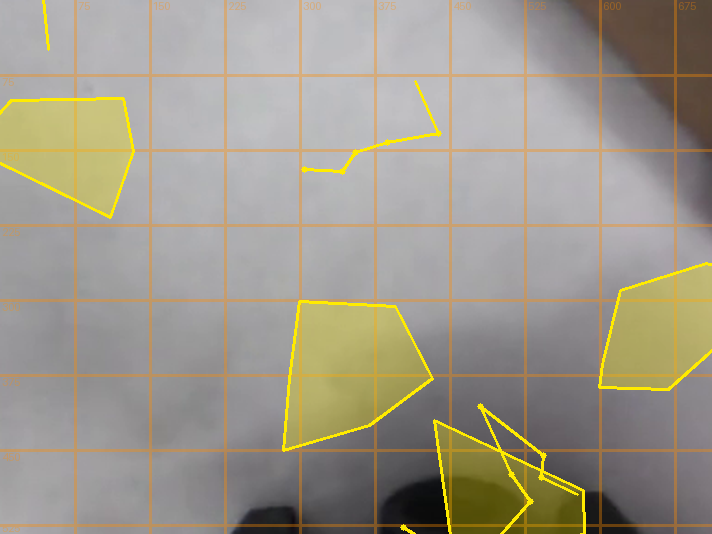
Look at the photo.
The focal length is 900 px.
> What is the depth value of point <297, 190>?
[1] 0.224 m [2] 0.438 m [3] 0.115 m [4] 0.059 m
[3]
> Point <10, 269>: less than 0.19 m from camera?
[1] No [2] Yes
[2]
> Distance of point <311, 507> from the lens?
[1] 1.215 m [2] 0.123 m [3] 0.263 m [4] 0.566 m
[2]
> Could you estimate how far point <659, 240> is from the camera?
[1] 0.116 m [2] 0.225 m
[1]
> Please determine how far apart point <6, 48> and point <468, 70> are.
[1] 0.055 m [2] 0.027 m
[1]
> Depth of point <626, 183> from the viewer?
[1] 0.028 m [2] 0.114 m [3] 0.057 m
[2]
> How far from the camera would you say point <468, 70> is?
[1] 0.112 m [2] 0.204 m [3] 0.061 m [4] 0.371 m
[1]
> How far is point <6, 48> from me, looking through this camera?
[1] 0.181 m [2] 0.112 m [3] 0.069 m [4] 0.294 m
[2]
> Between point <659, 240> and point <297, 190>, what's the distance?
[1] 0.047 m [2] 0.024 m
[1]
